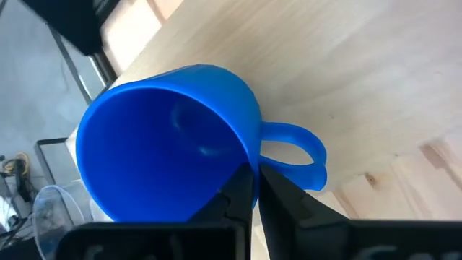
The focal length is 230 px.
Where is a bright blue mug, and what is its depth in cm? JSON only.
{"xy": [172, 129], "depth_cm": 16.8}
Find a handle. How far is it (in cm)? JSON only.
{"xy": [307, 175], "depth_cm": 12.3}
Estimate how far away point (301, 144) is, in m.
0.14
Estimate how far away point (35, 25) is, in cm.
214.0
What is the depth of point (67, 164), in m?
0.29
